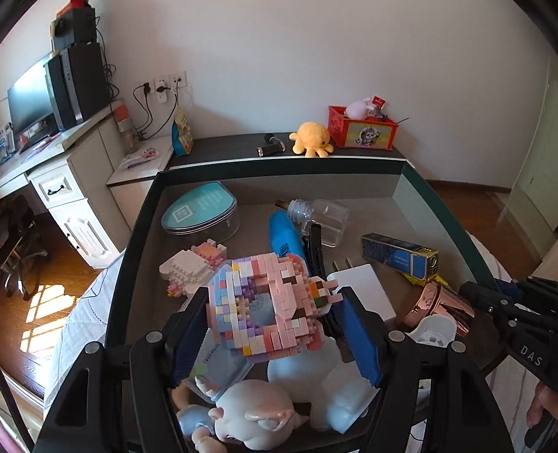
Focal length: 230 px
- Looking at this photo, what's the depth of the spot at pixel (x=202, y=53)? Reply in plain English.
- Looks like 81.5 cm.
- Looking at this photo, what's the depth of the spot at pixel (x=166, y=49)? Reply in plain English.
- Looks like 75.4 cm.
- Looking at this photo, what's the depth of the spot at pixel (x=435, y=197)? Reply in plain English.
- Looks like 19.5 cm.
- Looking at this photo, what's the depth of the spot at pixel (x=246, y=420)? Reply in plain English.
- Looks like 7.0 cm.
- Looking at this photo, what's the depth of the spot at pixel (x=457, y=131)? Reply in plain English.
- Looks like 124.3 cm.
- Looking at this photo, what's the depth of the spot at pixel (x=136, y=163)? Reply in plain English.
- Looks like 86.7 cm.
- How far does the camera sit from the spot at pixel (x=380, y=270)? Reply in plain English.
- It's roughly 19.5 cm from the lens.
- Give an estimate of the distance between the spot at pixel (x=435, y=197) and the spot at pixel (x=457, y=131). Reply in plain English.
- About 174.8 cm, straight-line.
